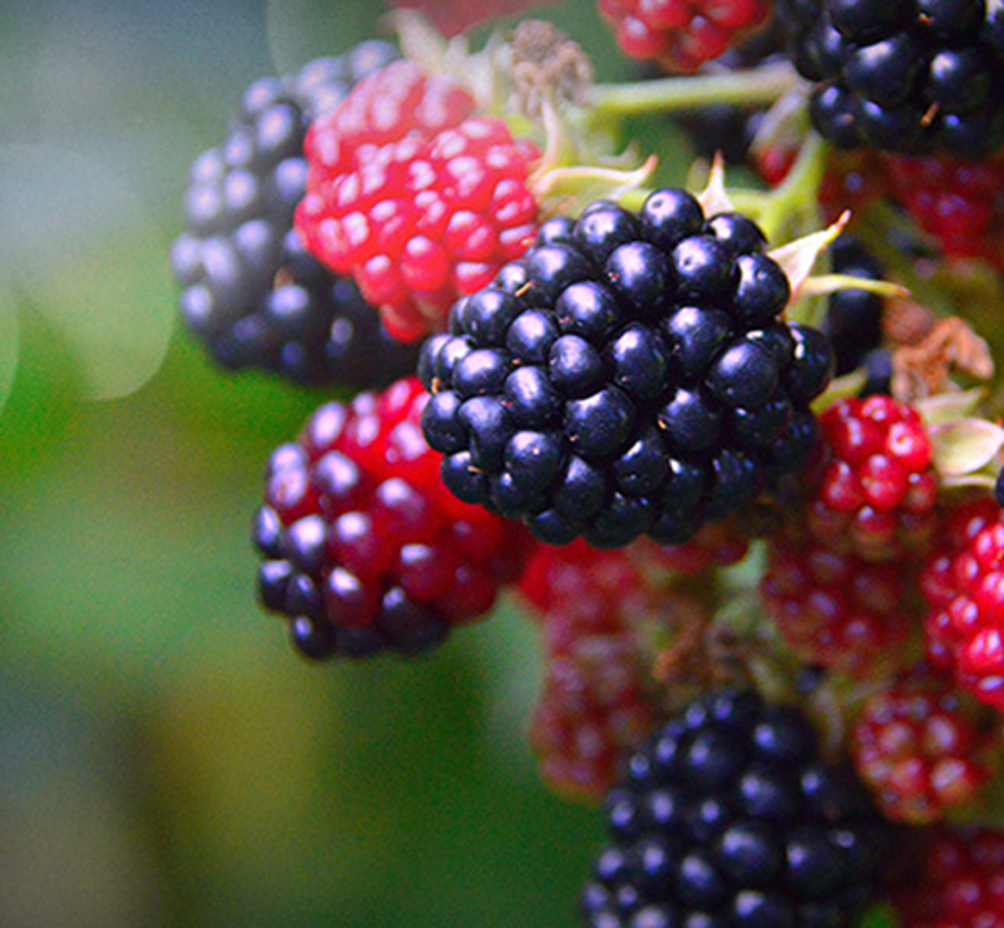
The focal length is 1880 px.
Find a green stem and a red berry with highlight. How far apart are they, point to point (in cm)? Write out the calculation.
Green stem: pixel (692, 92), depth ≈ 12.6 cm
Red berry with highlight: pixel (375, 536), depth ≈ 12.0 cm
Gap in the image plane ≈ 3.6 cm
Depth gap = 12.6 - 12.0 = 0.6 cm
Distance = √(gap in the image plane² + depth gap²) = √(3.6² + 0.6²) = 3.6 cm
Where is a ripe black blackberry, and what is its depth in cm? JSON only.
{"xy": [625, 377], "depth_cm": 10.4}
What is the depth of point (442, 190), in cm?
11.5
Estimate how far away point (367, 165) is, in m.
0.119
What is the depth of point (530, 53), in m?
0.122
